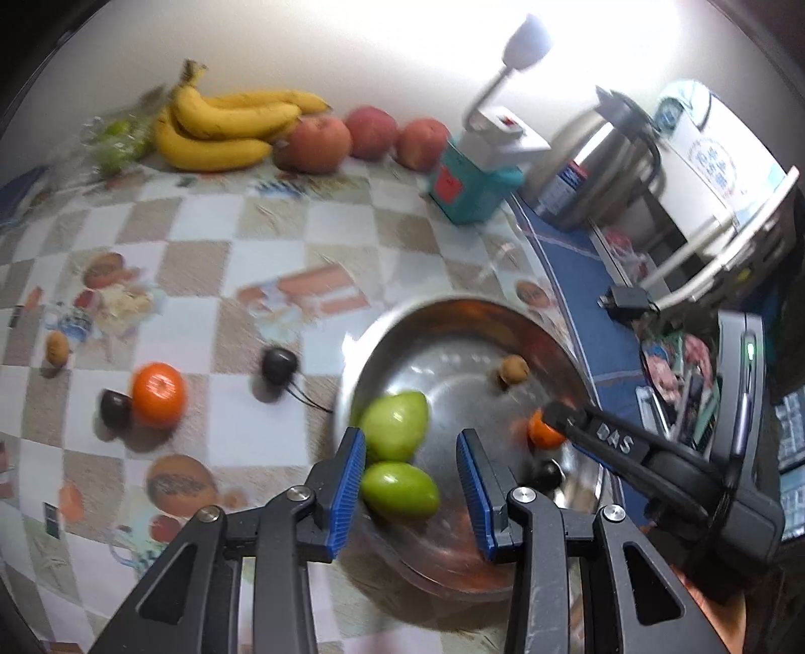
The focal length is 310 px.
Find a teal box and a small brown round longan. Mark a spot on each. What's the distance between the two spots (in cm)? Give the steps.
Teal box: pixel (468, 193), depth ≈ 29.7 cm
Small brown round longan: pixel (512, 371), depth ≈ 24.3 cm
Difference in the image plane ≈ 18.8 cm
Depth difference = 29.7 − 24.3 = 5.4 cm
Total distance = √(difference in the image plane² + depth difference²) = √(18.8² + 5.4²) = 19.6 cm
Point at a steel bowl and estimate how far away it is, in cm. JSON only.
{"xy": [443, 348], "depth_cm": 24.8}
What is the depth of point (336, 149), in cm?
26.7
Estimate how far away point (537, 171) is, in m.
0.41
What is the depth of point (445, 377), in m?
0.24
